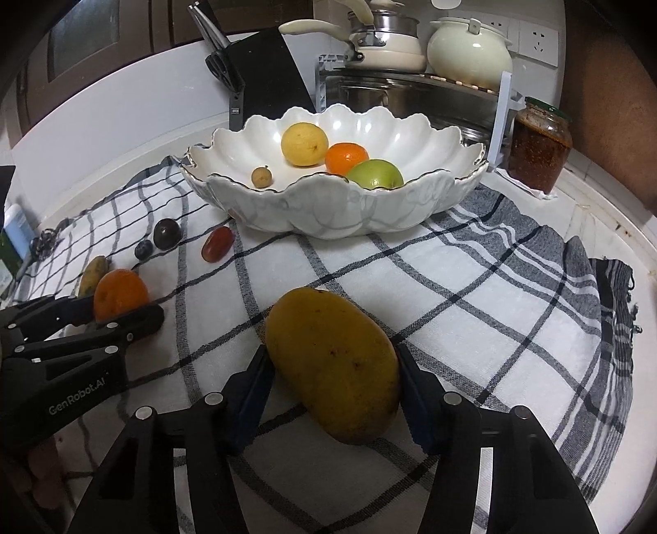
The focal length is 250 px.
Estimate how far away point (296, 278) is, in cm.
17.1
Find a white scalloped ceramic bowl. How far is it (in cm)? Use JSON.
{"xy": [311, 201], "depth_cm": 12.7}
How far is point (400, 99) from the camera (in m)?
0.378
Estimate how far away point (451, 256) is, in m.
0.183
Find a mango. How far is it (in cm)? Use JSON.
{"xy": [338, 362], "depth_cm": 9.3}
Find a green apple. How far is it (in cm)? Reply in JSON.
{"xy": [373, 173], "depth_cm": 17.1}
